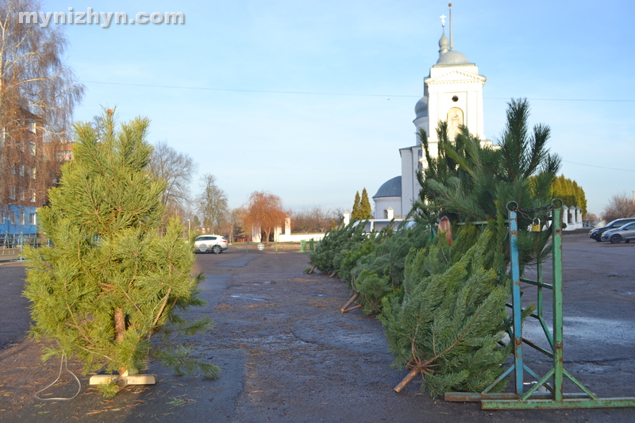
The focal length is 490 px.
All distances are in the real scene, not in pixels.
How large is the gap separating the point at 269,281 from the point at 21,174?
56.4 feet

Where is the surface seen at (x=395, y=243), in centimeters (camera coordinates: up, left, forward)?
(-59, -144, 903)

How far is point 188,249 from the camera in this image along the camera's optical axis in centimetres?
447

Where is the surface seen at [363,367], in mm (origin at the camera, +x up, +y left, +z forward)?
(-1743, -509, 5453)

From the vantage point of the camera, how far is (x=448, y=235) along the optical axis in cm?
595

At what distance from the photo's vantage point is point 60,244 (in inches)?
168

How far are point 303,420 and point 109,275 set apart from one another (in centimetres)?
214

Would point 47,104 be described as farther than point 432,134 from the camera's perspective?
No

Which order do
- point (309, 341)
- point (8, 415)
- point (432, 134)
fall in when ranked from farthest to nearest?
point (432, 134), point (309, 341), point (8, 415)

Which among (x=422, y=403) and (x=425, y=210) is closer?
(x=422, y=403)

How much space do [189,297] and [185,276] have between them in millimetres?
317

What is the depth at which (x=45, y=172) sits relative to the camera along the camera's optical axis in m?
25.3

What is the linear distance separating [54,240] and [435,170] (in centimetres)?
613

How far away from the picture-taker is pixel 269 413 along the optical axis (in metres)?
4.07

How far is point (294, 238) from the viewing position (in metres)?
60.6

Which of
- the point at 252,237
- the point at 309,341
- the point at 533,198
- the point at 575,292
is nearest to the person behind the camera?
the point at 533,198

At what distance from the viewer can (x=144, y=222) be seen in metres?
4.66

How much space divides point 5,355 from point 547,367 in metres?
6.32

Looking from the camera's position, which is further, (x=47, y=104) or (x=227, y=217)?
(x=227, y=217)

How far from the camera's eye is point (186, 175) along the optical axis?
179ft

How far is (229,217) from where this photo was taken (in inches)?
2872

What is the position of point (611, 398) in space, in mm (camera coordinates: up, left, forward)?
(-1570, -2465, 4102)

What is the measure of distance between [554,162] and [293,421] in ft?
12.3
